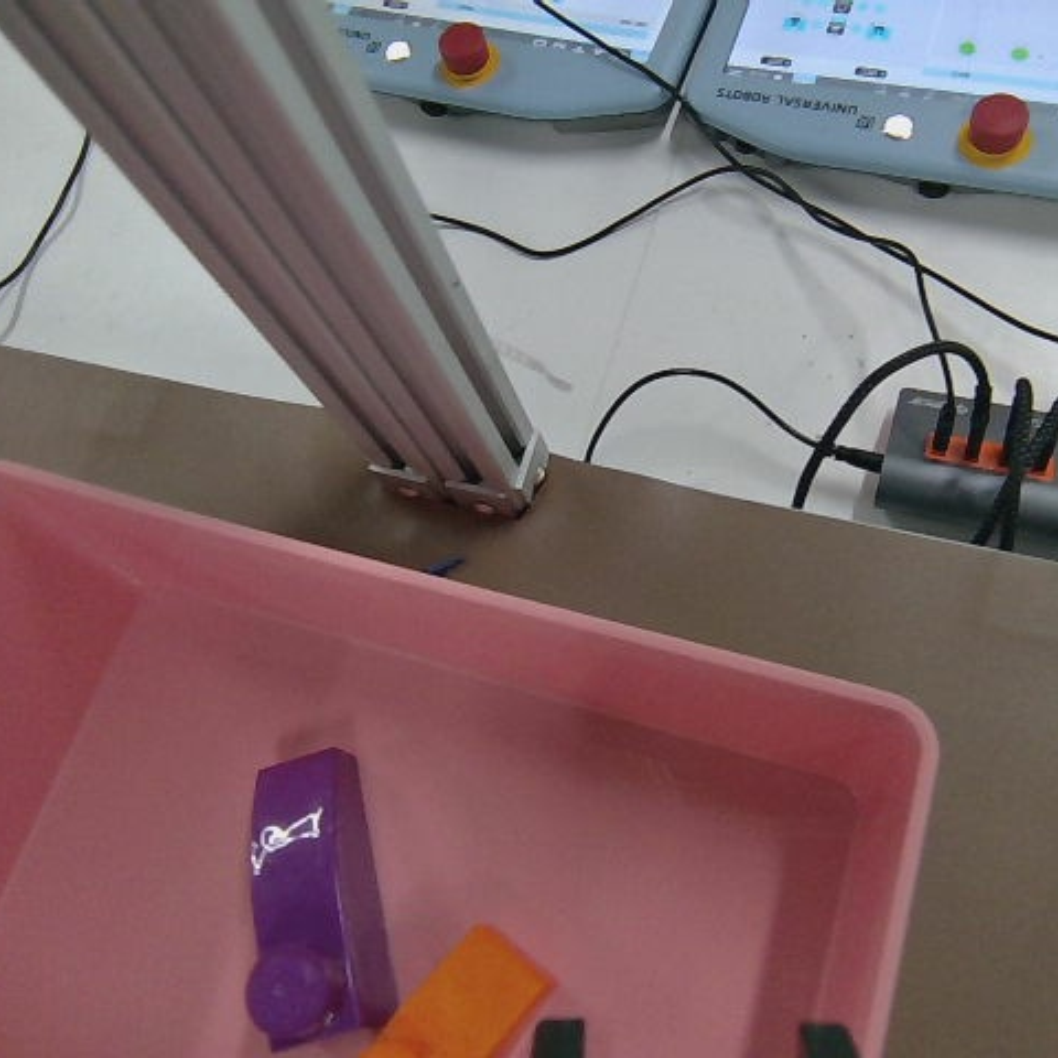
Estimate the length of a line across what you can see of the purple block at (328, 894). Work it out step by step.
Real span: about 4.3 cm
Endpoints: (252, 908), (378, 886)
Apparent span = sqrt((378 - 252)^2 + (908 - 886)^2) = 128 px
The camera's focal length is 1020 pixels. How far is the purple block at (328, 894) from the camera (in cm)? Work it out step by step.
Distance from the camera = focal length * real span / apparent span = 1020 * 4.3 / 128 = 34.3 cm
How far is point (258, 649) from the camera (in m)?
0.41
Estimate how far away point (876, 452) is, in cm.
48.6
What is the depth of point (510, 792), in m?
0.37
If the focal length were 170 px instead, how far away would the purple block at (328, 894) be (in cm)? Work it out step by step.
Distance from the camera = focal length * real span / apparent span = 170 * 4.3 / 128 = 5.7 cm
